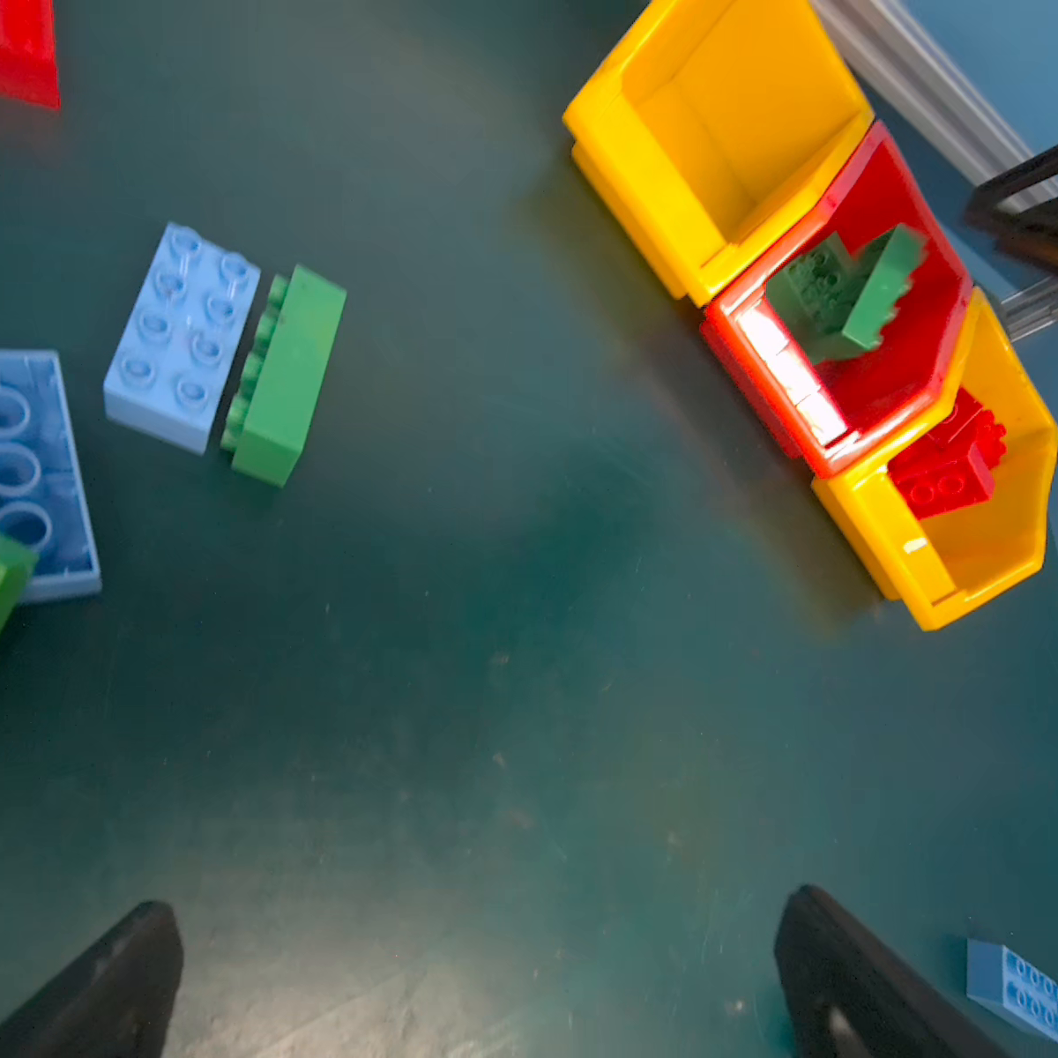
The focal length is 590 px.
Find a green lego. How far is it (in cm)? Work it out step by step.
Location: (269, 416)
Edges: (250, 475), (317, 275)
Apparent size = sqrt((317 - 250)**2 + (475 - 275)**2) = 211 px
True size ~ 7.0 cm
Depth = focal length * true size / apparent size = 590 * 7.0 / 211 = 19.6 cm
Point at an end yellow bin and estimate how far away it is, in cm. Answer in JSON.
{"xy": [722, 115], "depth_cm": 39.5}
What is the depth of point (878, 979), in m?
0.072
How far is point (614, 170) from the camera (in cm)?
30.6
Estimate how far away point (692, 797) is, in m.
0.286
